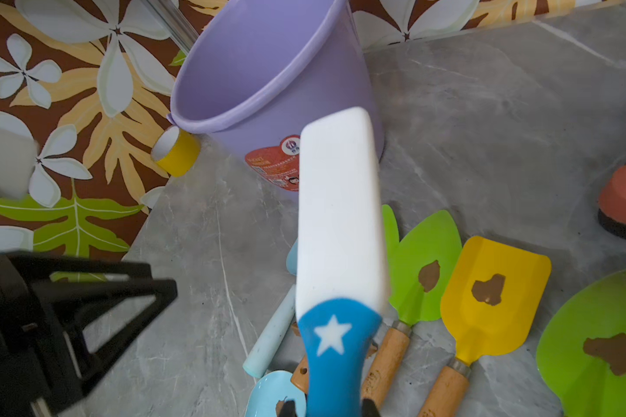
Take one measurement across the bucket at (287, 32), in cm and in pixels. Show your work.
True size ≈ 19.8 cm
Opposite edges: (171, 113), (366, 67)
Size in the image = sqrt((366 - 171)^2 + (113 - 67)^2) = 200 px
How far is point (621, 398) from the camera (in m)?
0.194
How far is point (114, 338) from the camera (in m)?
0.186
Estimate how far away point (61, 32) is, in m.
0.500
